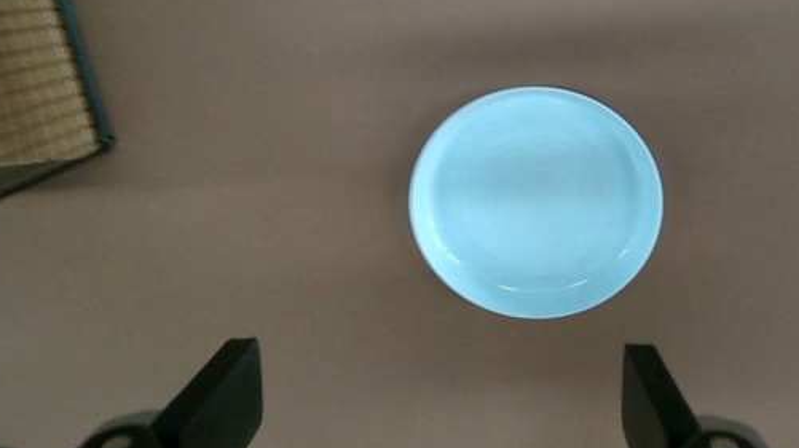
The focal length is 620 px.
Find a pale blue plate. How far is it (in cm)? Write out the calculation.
Pixel: (536, 188)
Endpoints: (410, 203), (662, 203)
Span in the image = 662 - 410 = 252 px
Real span ≈ 18.7 cm
Depth = focal length · real span / span in the image = 620 · 18.7 / 252 = 46.0 cm
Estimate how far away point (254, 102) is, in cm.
46.8
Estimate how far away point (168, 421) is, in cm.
11.5
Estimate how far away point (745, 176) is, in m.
0.46
